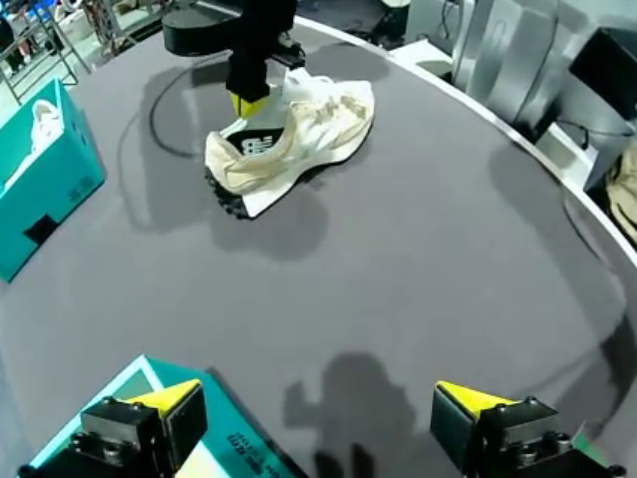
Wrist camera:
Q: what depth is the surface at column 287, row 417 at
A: about 297 mm
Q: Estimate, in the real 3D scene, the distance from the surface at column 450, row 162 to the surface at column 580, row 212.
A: about 262 mm
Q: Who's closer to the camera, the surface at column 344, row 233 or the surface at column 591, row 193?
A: the surface at column 344, row 233
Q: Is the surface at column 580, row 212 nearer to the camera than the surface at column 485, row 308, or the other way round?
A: the surface at column 485, row 308
